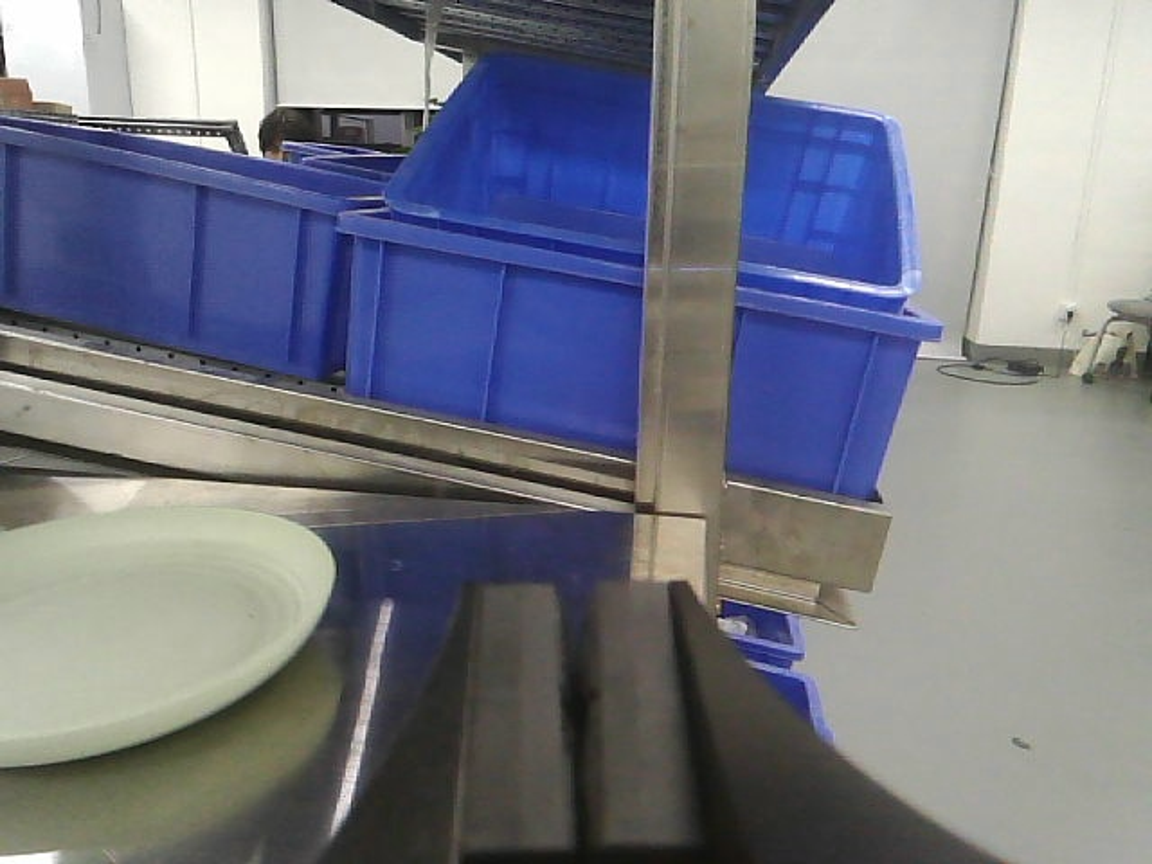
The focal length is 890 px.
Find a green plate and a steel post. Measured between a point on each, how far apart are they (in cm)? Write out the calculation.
Green plate: pixel (146, 630), depth ≈ 44.7 cm
Steel post: pixel (693, 270), depth ≈ 59.5 cm
Offset across the image ≈ 35.5 cm
Depth offset = 59.5 - 44.7 = 14.8 cm
Straight-line distance = sqrt(offset across the image^2 + depth offset^2) = sqrt(35.5^2 + 14.8^2) = 38.5 cm
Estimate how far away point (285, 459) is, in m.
0.705
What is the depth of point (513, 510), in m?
0.654
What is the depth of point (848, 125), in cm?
87.8
